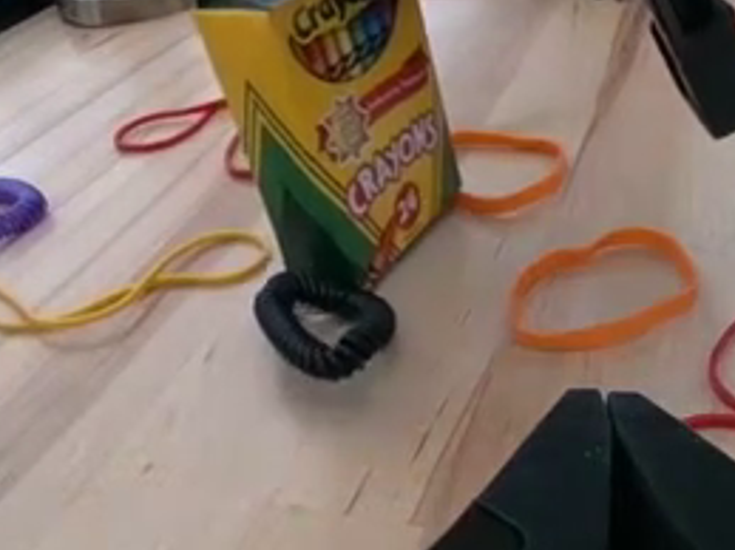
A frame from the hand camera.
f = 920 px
Give the depth of the surface at [32, 534] relative to the camera.
24.3 cm
Give the depth of the surface at [688, 355] relative to the camera.
25.2 cm
Give the depth of the surface at [24, 321] relative to the camera.
32.6 cm
Give the depth of the surface at [429, 199] relative to the camera.
32.2 cm
Give the depth of the surface at [234, 389] relative to the camera.
27.6 cm
Give the depth of the surface at [412, 392] relative to the camera.
26.1 cm
Measure how far the surface at [412, 392] and the surface at [702, 506] are from each other.
19.1 cm
Determine whether the surface at [702, 506] is located at a distance greater than 5 cm from the camera.
yes
